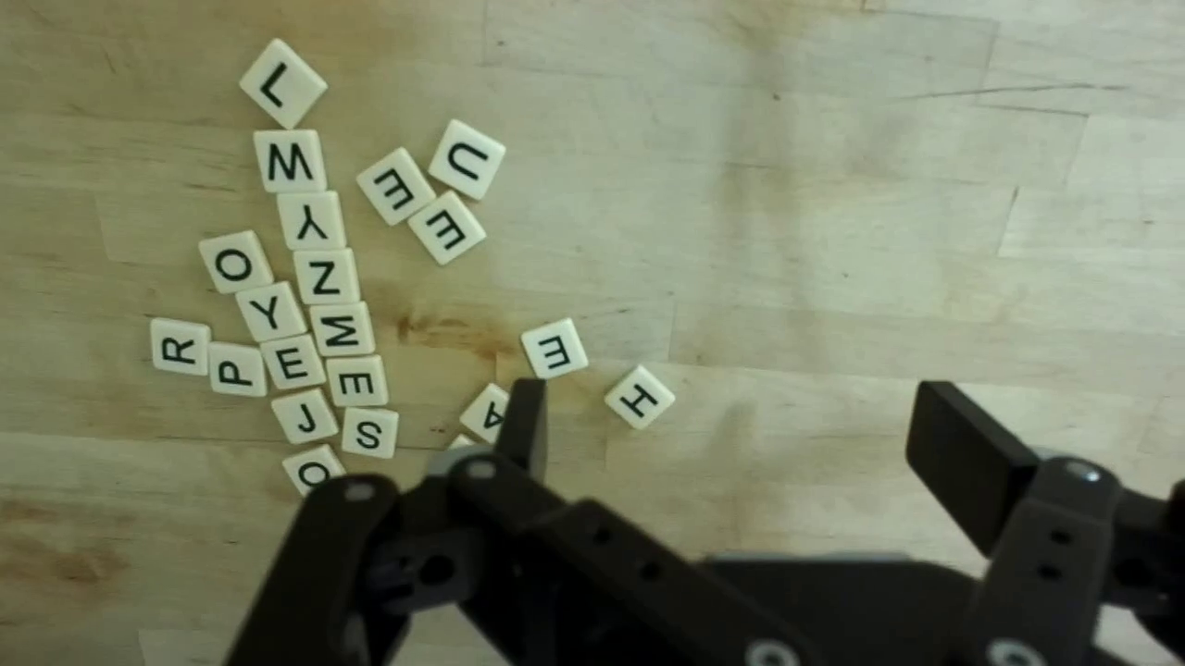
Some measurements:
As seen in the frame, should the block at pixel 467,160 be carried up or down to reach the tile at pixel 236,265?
down
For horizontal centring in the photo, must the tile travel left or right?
right
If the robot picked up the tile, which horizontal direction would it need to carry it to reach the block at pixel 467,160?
right
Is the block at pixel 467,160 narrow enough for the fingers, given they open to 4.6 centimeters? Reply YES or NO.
YES
